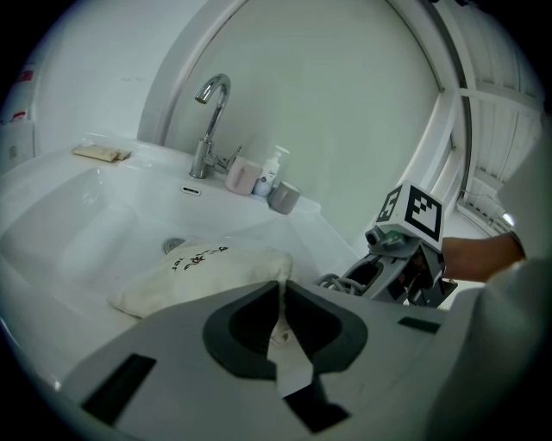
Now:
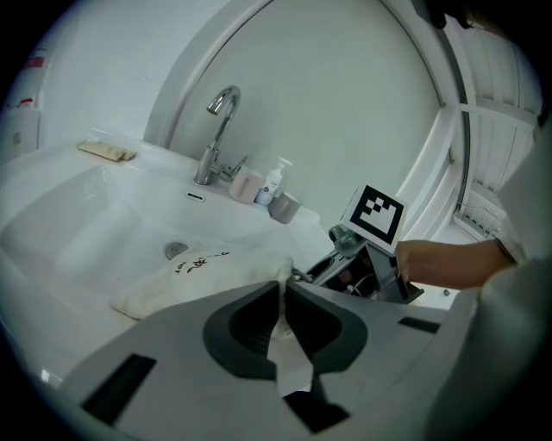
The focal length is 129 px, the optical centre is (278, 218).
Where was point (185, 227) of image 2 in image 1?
[182, 223]
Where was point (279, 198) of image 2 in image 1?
[278, 188]
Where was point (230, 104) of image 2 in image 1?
[221, 93]
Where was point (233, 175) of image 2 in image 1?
[228, 166]
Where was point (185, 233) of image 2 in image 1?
[182, 228]
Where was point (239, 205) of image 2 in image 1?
[236, 197]
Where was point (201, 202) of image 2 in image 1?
[197, 196]
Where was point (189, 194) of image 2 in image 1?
[184, 188]
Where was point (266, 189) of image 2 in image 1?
[264, 179]
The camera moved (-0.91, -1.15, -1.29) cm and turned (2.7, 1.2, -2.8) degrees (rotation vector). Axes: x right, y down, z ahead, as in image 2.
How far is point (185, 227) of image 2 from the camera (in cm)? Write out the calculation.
Same point in image 1: (182, 223)
Lens distortion: too large to triangulate
Depth: about 33.3 cm
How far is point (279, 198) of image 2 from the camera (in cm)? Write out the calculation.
Same point in image 1: (278, 188)
Lens distortion: small
Without the rotation = (278, 188) rotated by (-2.7, -1.2, 2.8) degrees = (277, 194)
Shift in y = 194 - 198 = -4 px, too small to triangulate
Depth: about 43.9 cm
